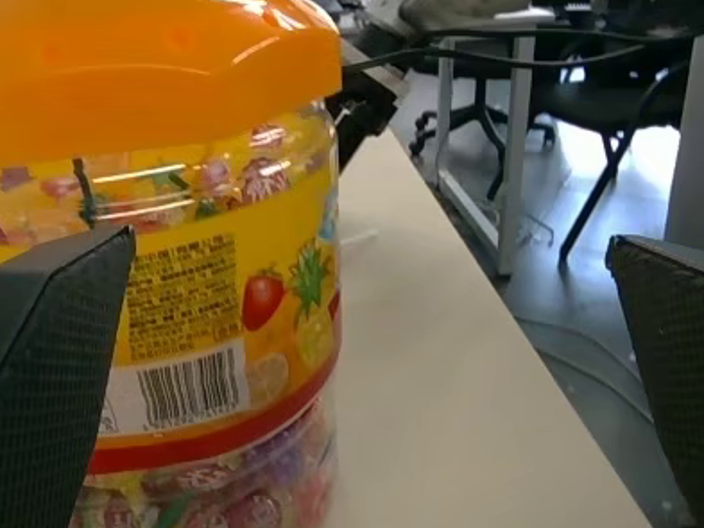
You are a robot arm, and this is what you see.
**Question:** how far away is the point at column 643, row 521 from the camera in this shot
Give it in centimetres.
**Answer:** ~30.1 centimetres

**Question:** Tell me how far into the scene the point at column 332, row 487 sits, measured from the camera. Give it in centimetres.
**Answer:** ~30.4 centimetres

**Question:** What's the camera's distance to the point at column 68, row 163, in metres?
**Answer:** ~0.154 metres

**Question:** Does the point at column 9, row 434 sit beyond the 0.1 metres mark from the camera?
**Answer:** no

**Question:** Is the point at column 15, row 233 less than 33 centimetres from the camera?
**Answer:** yes

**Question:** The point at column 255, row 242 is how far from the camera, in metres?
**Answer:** ~0.179 metres

